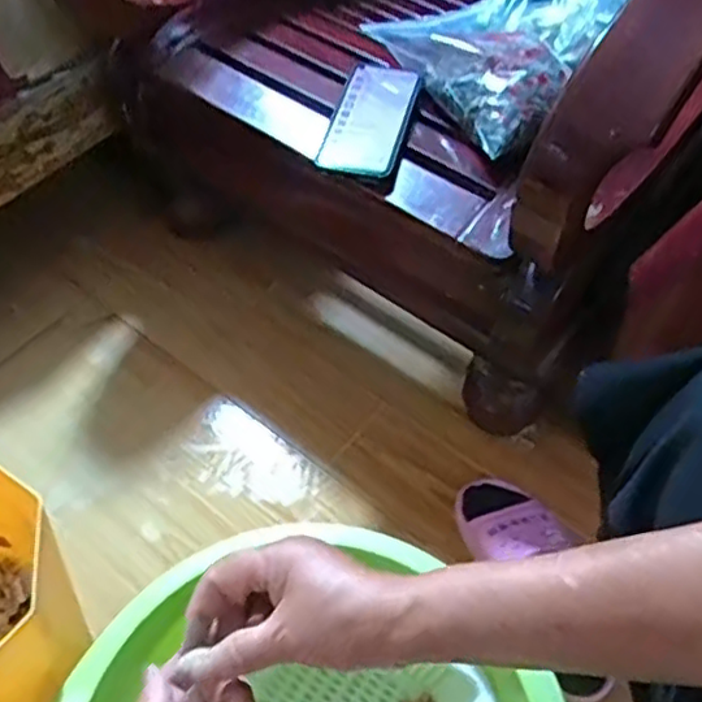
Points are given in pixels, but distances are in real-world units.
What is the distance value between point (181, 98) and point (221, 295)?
28.3 cm

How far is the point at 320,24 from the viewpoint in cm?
91.7

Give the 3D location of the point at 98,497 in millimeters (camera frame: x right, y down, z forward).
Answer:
(-285, 165, 871)

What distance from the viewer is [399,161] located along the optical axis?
0.76 m

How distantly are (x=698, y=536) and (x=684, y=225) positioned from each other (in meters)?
0.38

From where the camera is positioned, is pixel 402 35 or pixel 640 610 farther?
pixel 402 35

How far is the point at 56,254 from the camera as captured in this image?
102.2cm

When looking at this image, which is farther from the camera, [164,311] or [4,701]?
[164,311]

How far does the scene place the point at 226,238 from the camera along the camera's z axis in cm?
104.0

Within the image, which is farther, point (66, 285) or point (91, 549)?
point (66, 285)

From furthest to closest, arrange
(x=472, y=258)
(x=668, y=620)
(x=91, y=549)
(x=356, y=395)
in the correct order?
(x=356, y=395), (x=91, y=549), (x=472, y=258), (x=668, y=620)

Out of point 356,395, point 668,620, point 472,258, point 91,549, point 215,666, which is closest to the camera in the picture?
point 668,620

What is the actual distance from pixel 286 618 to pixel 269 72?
2.091ft

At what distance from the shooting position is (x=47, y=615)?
23.32 inches

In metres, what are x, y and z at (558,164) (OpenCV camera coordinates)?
(0.152, -0.137, 0.569)

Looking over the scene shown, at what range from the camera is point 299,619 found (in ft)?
1.32

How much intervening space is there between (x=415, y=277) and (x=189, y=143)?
1.069 feet

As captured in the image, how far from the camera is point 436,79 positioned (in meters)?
0.81

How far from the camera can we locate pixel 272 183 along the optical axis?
87.0 centimetres

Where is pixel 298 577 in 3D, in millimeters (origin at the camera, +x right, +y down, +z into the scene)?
(-28, 122, 415)

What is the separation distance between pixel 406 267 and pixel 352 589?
47.0cm

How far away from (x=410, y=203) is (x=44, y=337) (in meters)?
0.57

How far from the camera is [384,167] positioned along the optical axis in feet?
2.41
